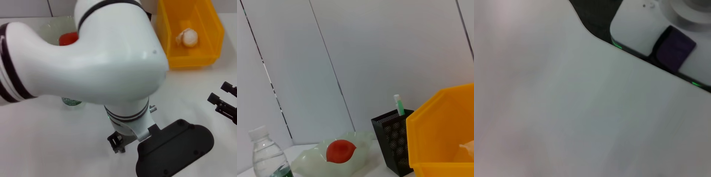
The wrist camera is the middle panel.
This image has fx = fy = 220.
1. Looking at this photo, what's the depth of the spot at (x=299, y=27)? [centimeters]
roughly 77.4 centimeters
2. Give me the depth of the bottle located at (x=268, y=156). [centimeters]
roughly 40.6 centimeters
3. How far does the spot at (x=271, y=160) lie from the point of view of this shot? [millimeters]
roughly 407 millimeters
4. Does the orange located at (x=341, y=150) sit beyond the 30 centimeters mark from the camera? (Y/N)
Y
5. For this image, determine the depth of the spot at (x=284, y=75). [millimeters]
roughly 906 millimeters
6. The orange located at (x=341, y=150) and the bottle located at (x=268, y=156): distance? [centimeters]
roughly 18.4 centimeters
